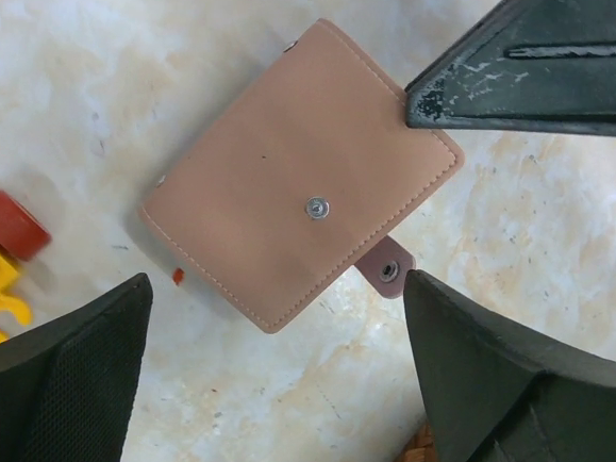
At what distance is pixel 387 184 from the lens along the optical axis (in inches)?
6.58

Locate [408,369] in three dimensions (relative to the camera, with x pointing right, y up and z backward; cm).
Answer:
(5.1, -7.2, -24.3)

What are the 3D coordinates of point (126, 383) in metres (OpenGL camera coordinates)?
(-0.048, -0.040, -0.119)

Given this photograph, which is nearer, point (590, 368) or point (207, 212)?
point (590, 368)

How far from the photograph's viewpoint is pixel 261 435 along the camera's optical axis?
0.211 meters

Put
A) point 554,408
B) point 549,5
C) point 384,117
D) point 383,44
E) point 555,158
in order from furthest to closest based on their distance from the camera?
point 555,158 → point 383,44 → point 384,117 → point 549,5 → point 554,408

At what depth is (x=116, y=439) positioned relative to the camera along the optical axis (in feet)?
0.371

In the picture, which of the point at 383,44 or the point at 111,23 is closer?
the point at 111,23

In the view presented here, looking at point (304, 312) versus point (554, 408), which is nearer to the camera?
point (554, 408)

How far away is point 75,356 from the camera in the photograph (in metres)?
0.089

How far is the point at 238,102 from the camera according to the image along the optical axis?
0.554ft

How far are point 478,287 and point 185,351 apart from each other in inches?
6.42

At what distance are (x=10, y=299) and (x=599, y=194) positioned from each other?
33.1 centimetres

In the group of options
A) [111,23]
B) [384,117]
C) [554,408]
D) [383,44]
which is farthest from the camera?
[383,44]

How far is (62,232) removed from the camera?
181mm

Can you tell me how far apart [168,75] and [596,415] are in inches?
7.61

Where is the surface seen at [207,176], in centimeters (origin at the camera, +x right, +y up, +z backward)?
(-3.7, 2.0, -16.9)

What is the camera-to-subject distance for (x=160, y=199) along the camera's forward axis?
169 millimetres

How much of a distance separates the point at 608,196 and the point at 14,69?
34.2 centimetres

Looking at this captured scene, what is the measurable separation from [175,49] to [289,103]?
0.072 metres

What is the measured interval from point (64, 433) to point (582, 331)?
30.2 cm

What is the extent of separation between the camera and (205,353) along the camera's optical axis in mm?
202

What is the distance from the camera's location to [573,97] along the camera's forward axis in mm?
145
